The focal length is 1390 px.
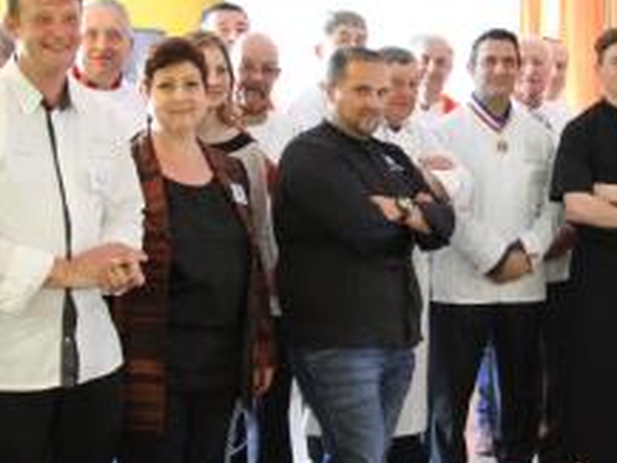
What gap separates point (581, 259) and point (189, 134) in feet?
5.12

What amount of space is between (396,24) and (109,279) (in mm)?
5533

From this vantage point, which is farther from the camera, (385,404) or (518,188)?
(518,188)

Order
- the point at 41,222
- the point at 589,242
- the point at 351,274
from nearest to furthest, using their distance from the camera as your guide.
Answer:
the point at 41,222, the point at 351,274, the point at 589,242

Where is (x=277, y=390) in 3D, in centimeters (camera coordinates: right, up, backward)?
(-9, -49, -430)

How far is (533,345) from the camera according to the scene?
4552 mm

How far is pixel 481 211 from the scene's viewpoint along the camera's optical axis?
14.5 ft

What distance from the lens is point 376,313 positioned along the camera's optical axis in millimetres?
3369

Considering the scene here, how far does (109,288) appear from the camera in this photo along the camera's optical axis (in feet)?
9.33

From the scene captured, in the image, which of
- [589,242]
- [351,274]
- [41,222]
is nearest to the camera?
[41,222]

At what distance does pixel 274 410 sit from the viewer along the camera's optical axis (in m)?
4.31

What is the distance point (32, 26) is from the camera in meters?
2.86

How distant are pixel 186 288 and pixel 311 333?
35 cm

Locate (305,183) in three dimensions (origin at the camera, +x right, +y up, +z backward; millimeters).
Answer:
(-4, 114, -3351)

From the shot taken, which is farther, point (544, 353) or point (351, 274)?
point (544, 353)

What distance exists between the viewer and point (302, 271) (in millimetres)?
3406

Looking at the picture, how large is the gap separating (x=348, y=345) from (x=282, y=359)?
0.85m

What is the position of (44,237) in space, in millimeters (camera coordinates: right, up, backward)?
(-507, -14, -2823)

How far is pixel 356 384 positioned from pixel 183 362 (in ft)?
1.42

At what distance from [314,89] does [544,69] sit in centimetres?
86

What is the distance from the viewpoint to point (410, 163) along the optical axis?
3.58 metres

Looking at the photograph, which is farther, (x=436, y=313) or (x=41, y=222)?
(x=436, y=313)

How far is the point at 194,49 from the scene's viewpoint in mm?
3206
